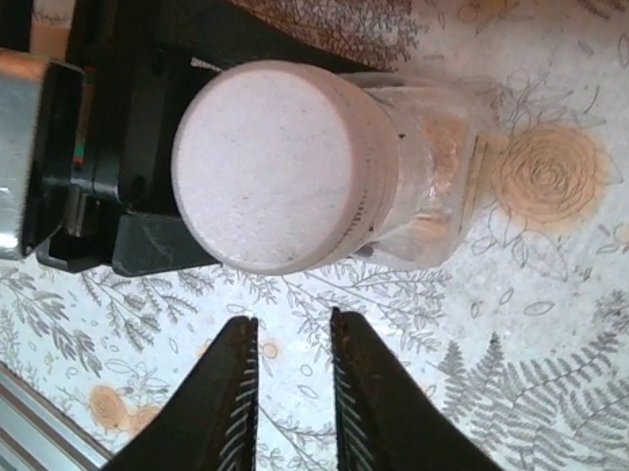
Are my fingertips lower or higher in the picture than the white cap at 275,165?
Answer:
lower
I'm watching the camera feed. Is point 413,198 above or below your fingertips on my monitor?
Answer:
above
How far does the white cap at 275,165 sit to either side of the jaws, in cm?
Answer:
left by 0.3
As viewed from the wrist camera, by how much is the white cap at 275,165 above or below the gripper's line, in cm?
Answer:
up by 2.9
